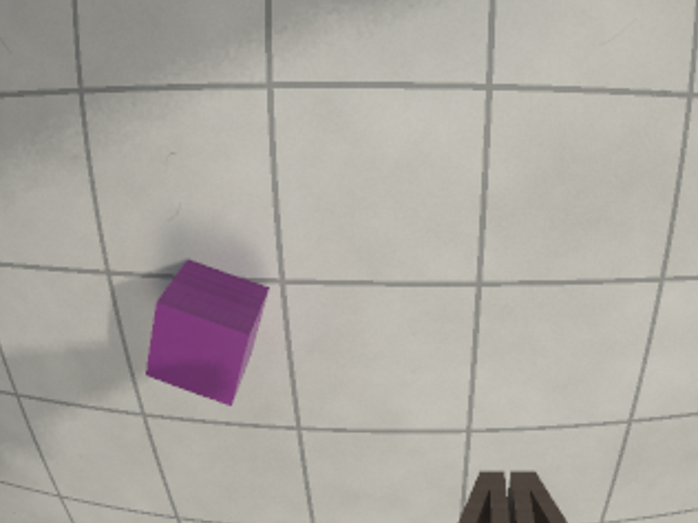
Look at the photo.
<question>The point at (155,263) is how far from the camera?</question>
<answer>around 18.9 cm</answer>
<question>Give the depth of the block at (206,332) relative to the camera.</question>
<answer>around 16.5 cm</answer>
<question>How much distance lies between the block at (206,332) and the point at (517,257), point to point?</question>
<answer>around 9.2 cm</answer>
